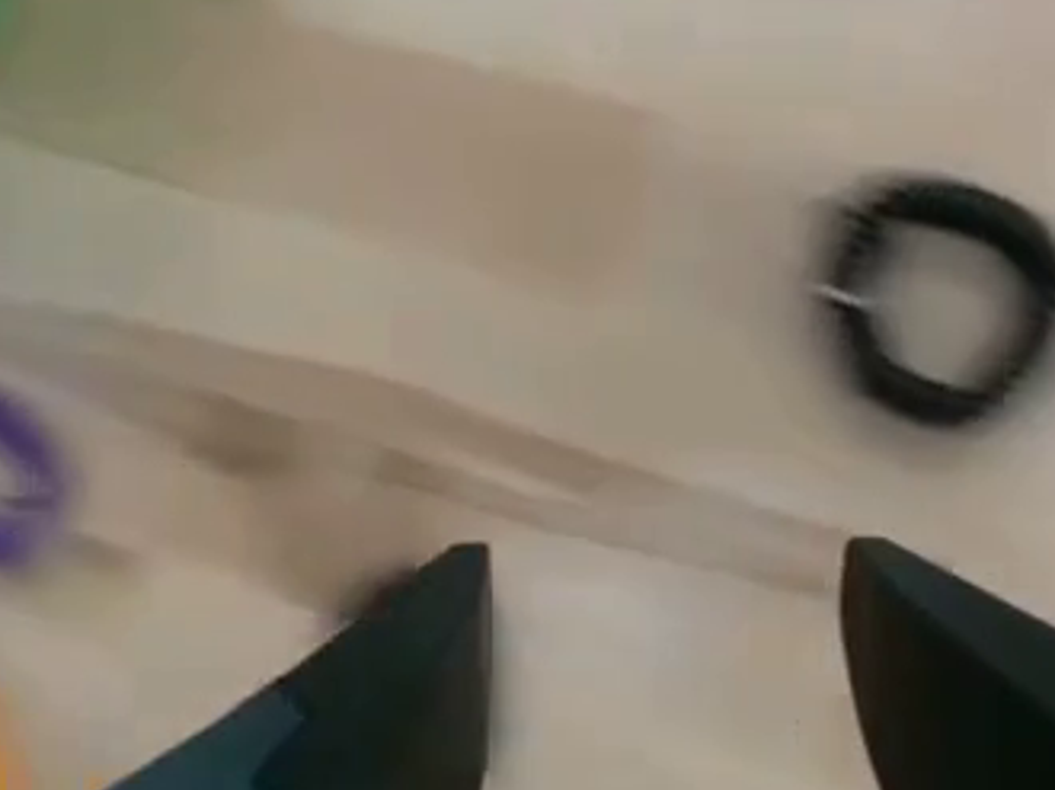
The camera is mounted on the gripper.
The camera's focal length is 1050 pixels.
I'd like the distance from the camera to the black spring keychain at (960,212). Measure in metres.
Approximately 0.215 m.

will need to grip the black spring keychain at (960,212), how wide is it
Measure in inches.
1.9 in or so.

